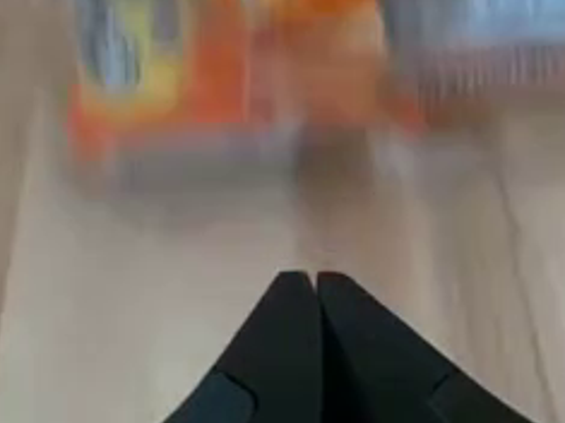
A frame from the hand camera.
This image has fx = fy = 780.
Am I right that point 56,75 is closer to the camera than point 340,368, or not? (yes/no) no
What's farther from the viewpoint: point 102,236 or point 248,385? point 102,236
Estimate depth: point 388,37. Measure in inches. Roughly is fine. 10 in
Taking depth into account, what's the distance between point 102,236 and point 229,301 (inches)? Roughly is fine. 2 in
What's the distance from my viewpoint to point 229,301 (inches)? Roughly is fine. 10 in
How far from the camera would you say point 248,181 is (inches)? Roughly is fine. 10 in
